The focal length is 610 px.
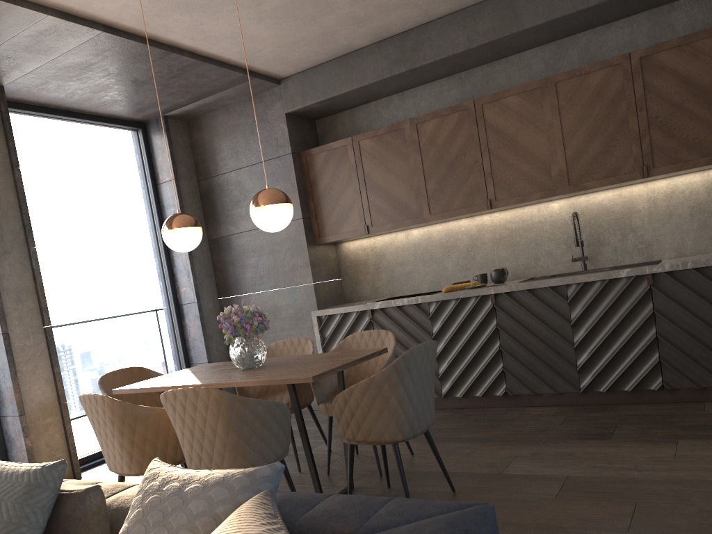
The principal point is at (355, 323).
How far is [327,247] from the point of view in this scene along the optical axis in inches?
233

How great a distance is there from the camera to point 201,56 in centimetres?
469

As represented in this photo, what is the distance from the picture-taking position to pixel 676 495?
2763mm

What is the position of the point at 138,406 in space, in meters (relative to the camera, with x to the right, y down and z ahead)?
(-1.06, 0.41, 3.01)

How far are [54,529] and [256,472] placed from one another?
30.3 inches

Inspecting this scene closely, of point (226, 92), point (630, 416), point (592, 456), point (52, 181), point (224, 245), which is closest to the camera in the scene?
point (592, 456)

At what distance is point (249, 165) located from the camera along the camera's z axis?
583 cm

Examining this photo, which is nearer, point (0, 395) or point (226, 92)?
point (0, 395)

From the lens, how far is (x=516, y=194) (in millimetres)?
4751

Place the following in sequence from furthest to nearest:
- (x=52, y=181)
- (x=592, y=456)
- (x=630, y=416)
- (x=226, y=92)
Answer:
(x=226, y=92) → (x=52, y=181) → (x=630, y=416) → (x=592, y=456)

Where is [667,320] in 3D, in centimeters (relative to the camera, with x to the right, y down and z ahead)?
(209, -2, 412)

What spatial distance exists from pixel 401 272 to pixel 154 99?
2667 mm

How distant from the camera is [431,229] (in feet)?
18.1

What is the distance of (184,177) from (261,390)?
8.98 feet

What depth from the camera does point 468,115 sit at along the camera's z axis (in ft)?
15.9

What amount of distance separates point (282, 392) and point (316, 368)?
1293 mm

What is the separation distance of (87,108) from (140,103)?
17.3 inches

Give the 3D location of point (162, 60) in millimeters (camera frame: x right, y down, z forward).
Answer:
(-1437, -1948, 4557)

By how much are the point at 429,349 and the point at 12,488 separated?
1.83 m

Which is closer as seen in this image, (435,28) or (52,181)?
(435,28)

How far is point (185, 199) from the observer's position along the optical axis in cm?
603

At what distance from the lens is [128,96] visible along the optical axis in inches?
205

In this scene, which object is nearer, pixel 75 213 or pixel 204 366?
pixel 204 366
